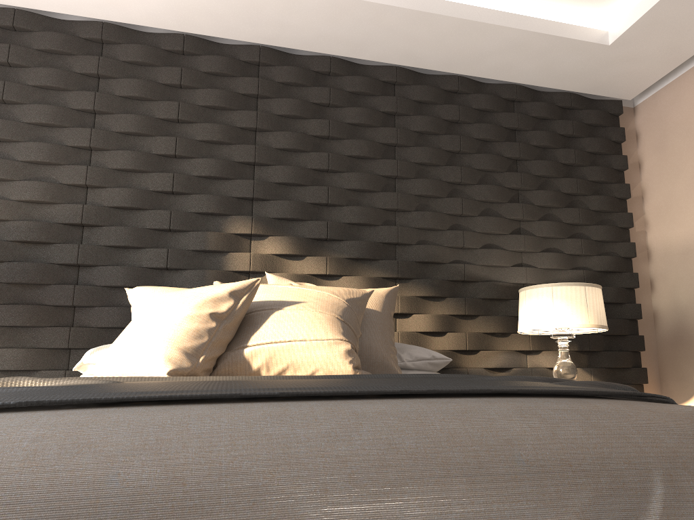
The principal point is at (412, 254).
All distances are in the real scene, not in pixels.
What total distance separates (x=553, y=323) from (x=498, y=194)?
997mm

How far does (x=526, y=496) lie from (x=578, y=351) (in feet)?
8.88

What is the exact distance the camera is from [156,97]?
3.14 m

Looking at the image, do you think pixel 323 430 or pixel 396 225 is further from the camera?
pixel 396 225

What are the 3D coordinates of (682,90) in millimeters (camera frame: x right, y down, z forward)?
(1694, -1026, 3734)

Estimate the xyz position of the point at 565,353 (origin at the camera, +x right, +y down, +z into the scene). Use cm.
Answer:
(79, 51, 309)

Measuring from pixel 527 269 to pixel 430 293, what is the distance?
645 millimetres

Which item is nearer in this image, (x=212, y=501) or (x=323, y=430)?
(x=212, y=501)

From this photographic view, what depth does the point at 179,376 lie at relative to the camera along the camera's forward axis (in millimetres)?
1670

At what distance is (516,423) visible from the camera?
1.14 meters

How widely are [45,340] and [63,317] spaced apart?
0.41ft

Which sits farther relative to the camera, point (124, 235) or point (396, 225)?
point (396, 225)

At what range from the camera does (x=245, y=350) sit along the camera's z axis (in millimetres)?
2014

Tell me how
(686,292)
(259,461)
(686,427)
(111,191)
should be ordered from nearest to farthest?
(259,461) → (686,427) → (111,191) → (686,292)

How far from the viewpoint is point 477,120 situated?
12.2 ft

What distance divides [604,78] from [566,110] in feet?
0.99

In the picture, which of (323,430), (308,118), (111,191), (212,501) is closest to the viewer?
(212,501)

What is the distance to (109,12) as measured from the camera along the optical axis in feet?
10.0

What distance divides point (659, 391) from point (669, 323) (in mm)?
441

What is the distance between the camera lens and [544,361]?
351cm

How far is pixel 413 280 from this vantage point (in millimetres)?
3370

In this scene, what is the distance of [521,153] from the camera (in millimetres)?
3736

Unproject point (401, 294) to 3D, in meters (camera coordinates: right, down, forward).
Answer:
(-0.06, 0.23, 3.35)
